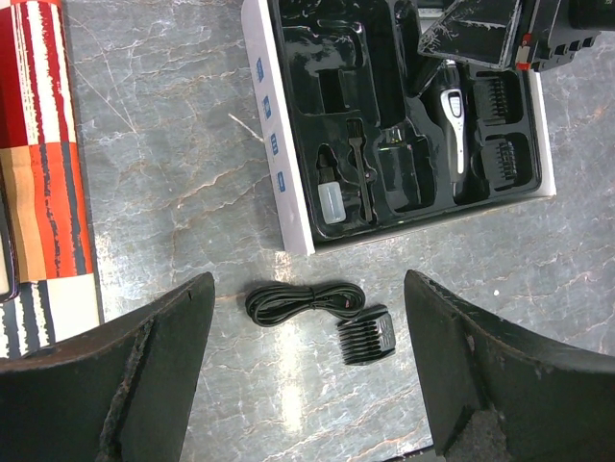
* **the spot at pixel (264, 23) z distance from camera:** 26 cm
* **the spot at pixel (464, 437) camera distance:** 9 cm
* **the spot at pixel (406, 182) depth estimate:** 34 cm
